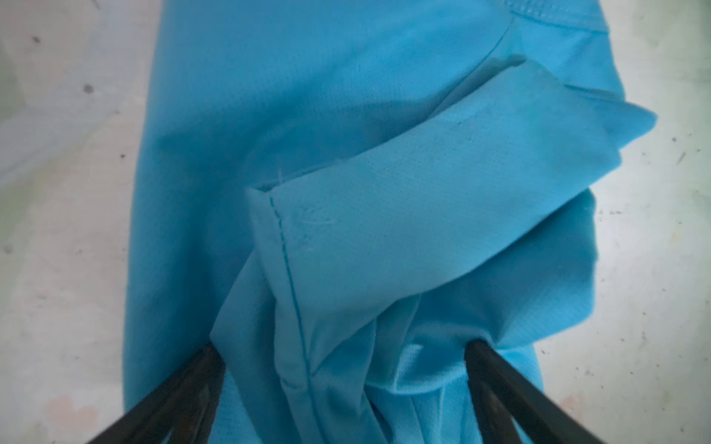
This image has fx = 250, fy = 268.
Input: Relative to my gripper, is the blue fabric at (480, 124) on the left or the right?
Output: My answer: right.
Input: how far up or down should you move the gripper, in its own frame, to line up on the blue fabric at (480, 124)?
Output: Move 7.4 centimeters up.
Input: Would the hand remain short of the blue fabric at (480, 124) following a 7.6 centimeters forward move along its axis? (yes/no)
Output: No
